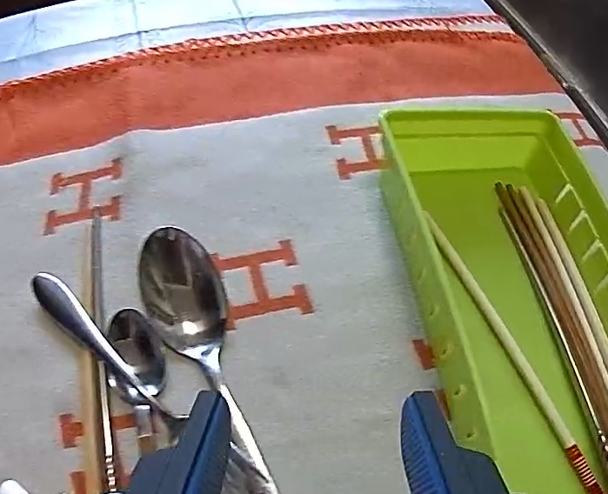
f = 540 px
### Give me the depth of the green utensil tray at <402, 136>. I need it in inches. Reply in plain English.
The range from the camera to the green utensil tray at <402, 136> is 11.5 in.

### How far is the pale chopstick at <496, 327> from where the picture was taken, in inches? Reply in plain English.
Seen from the camera, the pale chopstick at <496, 327> lies at a depth of 10.1 in.

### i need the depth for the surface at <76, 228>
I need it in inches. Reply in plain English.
Measured from the camera, the surface at <76, 228> is 10.9 in away.

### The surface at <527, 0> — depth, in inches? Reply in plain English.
The z-distance from the camera to the surface at <527, 0> is 31.9 in.

